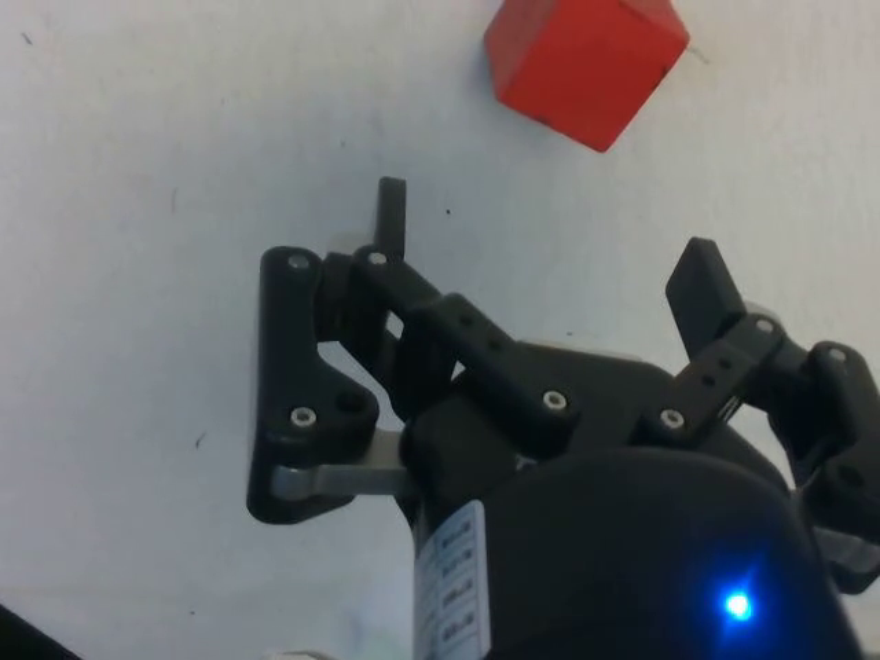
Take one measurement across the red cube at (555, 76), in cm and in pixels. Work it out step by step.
True size: about 6.1 cm
Edge pixels: (491, 76), (664, 76)
Size in the image = 664 - 491 = 173 px
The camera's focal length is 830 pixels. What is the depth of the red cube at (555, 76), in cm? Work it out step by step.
Depth = focal length * true size / size in the image = 830 * 6.1 / 173 = 29.3 cm
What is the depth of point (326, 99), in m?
0.342
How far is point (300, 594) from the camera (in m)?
0.630
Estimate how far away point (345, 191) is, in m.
0.375
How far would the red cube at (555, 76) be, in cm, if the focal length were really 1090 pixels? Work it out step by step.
Depth = focal length * true size / size in the image = 1090 * 6.1 / 173 = 38.4 cm
